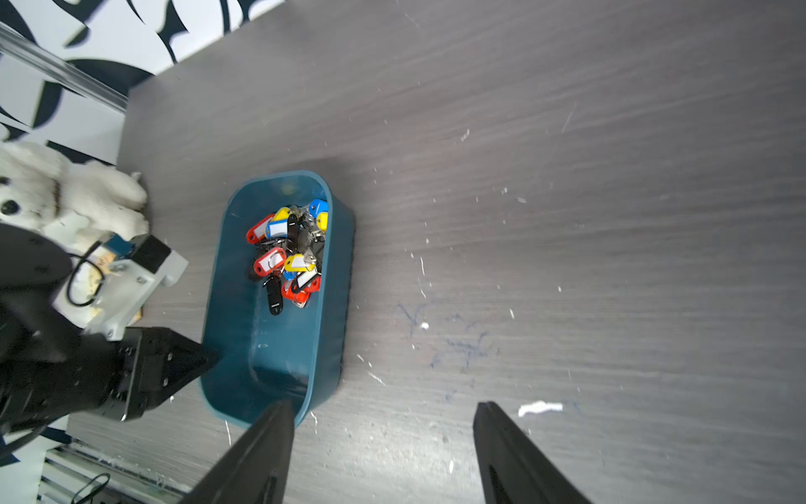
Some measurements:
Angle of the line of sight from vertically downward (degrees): 26°
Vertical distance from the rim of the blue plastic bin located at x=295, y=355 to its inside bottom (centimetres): 6.5 cm
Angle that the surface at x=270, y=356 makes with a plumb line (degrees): 82°
